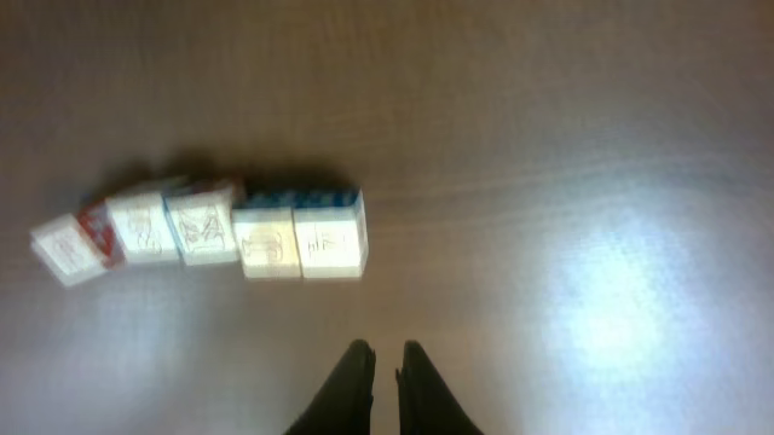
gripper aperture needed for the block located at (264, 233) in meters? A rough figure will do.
Just about 0.03 m.

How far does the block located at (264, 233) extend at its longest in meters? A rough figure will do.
Roughly 0.04 m at its longest.

